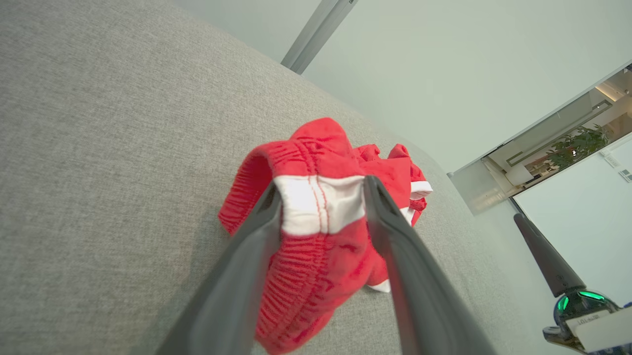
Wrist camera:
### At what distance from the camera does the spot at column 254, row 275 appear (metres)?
About 0.067 m.

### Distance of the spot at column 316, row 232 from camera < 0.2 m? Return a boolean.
true

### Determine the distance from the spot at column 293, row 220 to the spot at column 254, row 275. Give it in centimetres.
That's roughly 2.7 cm.

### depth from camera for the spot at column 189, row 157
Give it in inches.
About 6.3 in.

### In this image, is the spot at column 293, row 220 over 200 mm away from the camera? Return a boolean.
false

